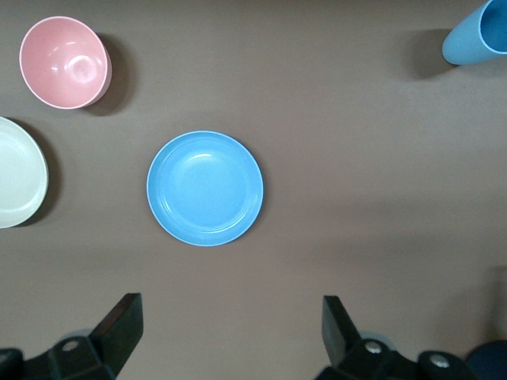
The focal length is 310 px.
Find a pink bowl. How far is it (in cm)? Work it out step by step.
Position in the image: (64, 58)
Opposite edges: (25, 82), (102, 44)
Span in the image = sqrt((102 - 25)**2 + (82 - 44)**2) = 86 px
True span ~ 13.2 cm
Distance = focal length * true span / span in the image = 310 * 13.2 / 86 = 47.6 cm
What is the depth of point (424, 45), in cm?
49.9
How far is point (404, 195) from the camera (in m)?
0.54
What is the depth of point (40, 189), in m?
0.53
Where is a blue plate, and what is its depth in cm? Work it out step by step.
Position in the image: (204, 189)
Opposite edges: (146, 188), (262, 188)
Span in the image = 262 - 146 = 116 px
True span ~ 19.8 cm
Distance = focal length * true span / span in the image = 310 * 19.8 / 116 = 52.9 cm
